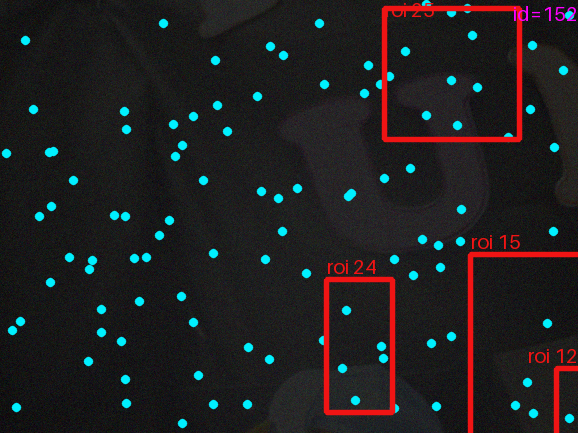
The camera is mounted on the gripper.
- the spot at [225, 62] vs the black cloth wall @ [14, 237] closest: black cloth wall @ [14, 237]
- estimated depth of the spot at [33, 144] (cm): 48.5
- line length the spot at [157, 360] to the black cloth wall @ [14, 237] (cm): 36.5
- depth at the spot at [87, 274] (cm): 50.8
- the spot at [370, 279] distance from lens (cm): 55.6
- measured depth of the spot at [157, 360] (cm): 54.7
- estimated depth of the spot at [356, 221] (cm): 54.9
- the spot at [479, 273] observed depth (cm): 49.0
